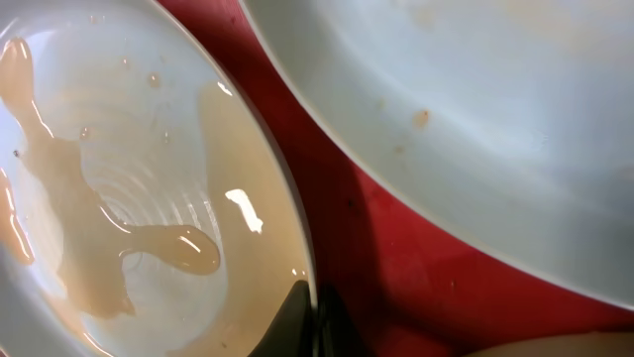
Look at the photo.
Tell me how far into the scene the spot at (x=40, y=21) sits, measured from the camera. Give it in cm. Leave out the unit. 10.9
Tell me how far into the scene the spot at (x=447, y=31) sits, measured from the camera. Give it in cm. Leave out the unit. 7.1
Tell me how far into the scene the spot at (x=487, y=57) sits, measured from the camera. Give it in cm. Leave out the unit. 6.9
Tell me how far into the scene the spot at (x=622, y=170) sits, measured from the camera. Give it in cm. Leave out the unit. 6.6
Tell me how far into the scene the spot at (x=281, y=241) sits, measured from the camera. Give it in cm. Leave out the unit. 9.4
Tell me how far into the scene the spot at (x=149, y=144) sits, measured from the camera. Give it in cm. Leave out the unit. 10.3
